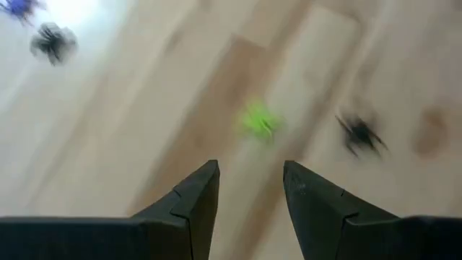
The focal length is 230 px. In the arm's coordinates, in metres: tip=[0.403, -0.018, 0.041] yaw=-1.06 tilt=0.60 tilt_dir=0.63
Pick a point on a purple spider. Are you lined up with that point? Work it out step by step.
Purple spider: pixel (22, 13)
Going straight down, the gripper lands at: (254, 178)
Offset right in the picture ~ -0.195 m
Offset up in the picture ~ 0.140 m
Picture right, in the arm's axes = (cos(yaw), sin(yaw)) = (cos(-1.06), sin(-1.06)) = (0.489, -0.872)
Picture up, in the arm's axes = (-sin(yaw), cos(yaw)) = (0.872, 0.489)
Move = offset right * picture right + offset up * picture up = -0.195 * (0.489, -0.872) + 0.140 * (0.872, 0.489) = (0.027, 0.238) m
New position = tip + move = (0.403, -0.018) + (0.027, 0.238) = (0.430, 0.220) m
Length of the move = sqrt(0.027**2 + 0.238**2) = 0.240 m
Lined up (within 0.02 m)? 0.240 >= 0.02, so no
